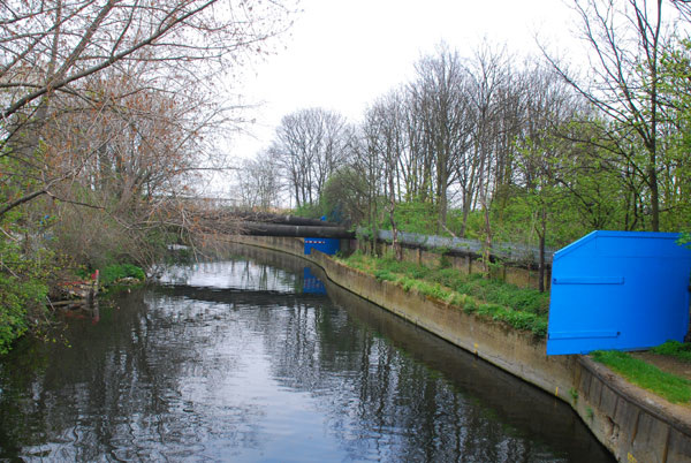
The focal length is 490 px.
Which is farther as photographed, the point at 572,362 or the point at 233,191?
the point at 233,191

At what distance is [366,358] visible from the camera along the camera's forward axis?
13492 mm

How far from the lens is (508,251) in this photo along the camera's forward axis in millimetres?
15023

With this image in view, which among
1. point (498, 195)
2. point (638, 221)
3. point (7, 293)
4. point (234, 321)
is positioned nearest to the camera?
point (7, 293)

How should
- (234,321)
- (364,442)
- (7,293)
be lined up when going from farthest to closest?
(234,321)
(364,442)
(7,293)

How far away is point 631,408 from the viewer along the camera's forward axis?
7.01m

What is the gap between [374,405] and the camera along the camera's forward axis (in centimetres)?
999

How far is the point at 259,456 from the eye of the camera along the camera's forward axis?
25.1ft

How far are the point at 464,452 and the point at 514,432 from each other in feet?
4.55

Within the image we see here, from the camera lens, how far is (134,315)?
17.5m

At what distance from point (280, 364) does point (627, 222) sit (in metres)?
9.10

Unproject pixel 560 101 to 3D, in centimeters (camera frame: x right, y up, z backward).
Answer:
(895, 540, -2039)

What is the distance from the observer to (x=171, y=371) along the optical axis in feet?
38.1

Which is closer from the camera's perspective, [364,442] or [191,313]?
[364,442]

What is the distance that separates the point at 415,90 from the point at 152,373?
20.2 meters

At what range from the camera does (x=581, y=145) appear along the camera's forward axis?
33.5ft

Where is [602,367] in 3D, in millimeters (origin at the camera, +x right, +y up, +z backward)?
(4416, -2341, -8391)

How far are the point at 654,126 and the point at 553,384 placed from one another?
18.8 ft

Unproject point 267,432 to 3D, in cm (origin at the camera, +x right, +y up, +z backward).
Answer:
(-135, -350, -851)

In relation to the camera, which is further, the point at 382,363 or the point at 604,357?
the point at 382,363

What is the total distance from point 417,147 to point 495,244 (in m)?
14.5

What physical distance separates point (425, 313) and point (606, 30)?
1027 centimetres

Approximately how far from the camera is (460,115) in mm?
24391
